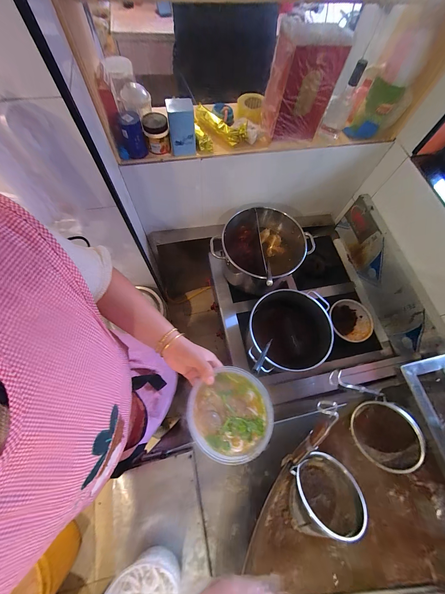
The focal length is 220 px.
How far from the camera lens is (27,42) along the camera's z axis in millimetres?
342

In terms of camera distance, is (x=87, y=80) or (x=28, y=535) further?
(x=87, y=80)

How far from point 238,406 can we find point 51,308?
32.5 centimetres

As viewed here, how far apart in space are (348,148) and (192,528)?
1.198 metres

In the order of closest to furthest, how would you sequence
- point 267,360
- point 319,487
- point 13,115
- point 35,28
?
point 35,28, point 13,115, point 319,487, point 267,360

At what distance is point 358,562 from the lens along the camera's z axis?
0.430 m

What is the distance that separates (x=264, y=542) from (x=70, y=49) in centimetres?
106.4

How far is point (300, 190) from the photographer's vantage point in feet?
3.203

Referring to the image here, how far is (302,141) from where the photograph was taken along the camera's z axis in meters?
0.777

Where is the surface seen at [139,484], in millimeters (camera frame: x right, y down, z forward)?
(-177, 400, 480)

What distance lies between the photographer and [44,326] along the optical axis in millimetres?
195

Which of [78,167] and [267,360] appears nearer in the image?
[78,167]

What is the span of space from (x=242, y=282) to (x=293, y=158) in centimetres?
51.9

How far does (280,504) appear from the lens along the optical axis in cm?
46.9

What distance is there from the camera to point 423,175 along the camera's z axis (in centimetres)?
79.9

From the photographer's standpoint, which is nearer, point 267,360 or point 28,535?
point 28,535

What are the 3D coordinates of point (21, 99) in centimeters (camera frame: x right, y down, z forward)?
(-35.3, -34.7, 39.5)

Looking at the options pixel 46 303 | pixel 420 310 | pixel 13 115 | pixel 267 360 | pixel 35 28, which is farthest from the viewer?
pixel 420 310

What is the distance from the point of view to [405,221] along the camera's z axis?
857mm

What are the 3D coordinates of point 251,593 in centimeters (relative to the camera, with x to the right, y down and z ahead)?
(3.8, 37.8, 28.7)

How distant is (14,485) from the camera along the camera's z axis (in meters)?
0.179

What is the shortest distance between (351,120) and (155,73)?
94.2cm

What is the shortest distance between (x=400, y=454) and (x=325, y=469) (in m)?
0.173
